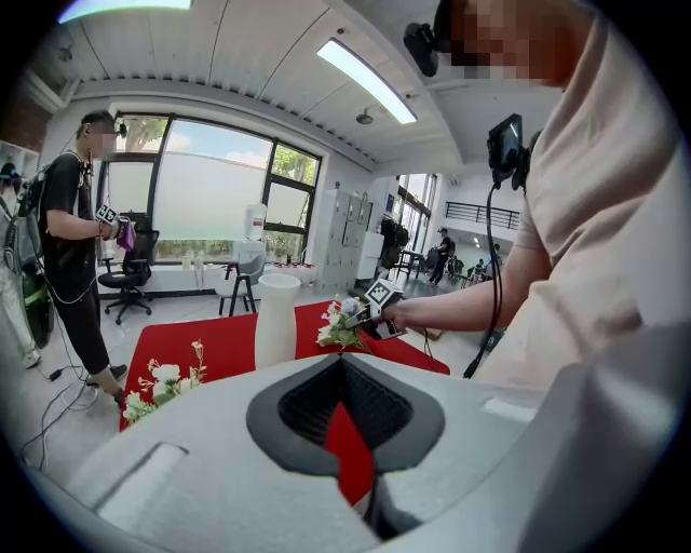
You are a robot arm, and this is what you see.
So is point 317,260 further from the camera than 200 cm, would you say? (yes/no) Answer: Yes.
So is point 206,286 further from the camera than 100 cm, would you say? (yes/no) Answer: Yes.
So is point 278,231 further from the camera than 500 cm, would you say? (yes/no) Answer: No.
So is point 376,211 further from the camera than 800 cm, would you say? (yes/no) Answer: No.
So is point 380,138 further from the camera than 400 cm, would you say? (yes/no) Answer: No.
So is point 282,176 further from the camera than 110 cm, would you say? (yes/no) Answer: Yes.
